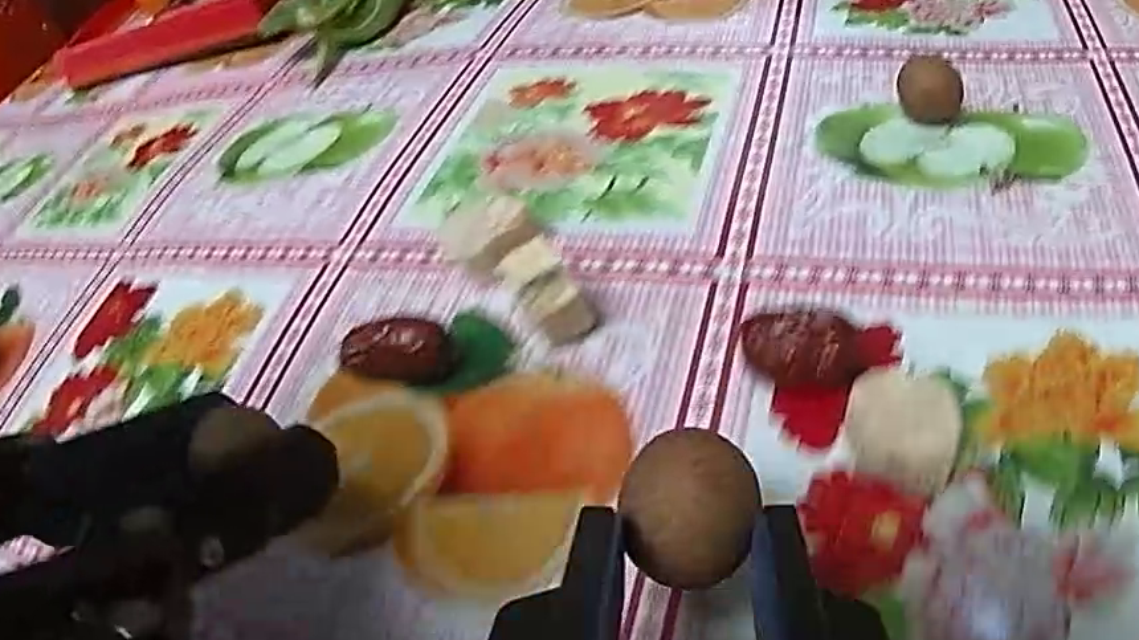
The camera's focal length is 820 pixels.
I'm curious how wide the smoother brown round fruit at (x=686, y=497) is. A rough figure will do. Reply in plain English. The estimated width of the smoother brown round fruit at (x=686, y=497) is 0.02 meters.
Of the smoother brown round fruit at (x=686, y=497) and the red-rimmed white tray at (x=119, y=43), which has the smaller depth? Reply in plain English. Of the red-rimmed white tray at (x=119, y=43) and the smoother brown round fruit at (x=686, y=497), the one nearer the lens is the smoother brown round fruit.
